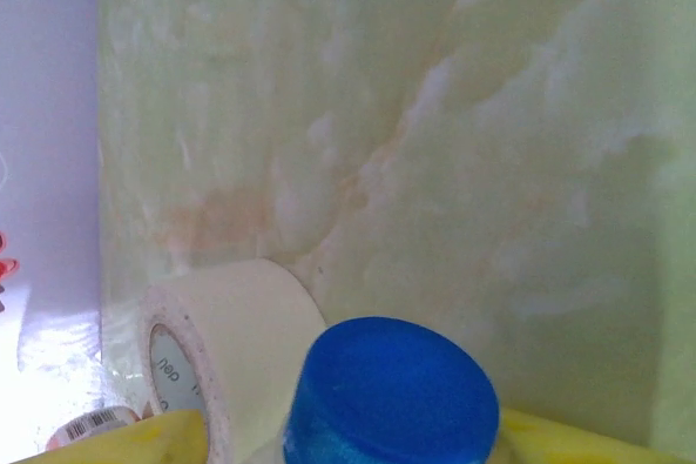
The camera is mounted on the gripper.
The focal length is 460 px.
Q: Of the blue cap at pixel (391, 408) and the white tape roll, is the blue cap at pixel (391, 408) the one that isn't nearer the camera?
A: no
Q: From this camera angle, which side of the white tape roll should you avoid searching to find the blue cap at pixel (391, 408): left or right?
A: left
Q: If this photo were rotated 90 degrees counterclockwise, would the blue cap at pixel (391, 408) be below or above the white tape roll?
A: above
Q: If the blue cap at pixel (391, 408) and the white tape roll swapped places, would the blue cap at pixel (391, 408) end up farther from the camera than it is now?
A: yes
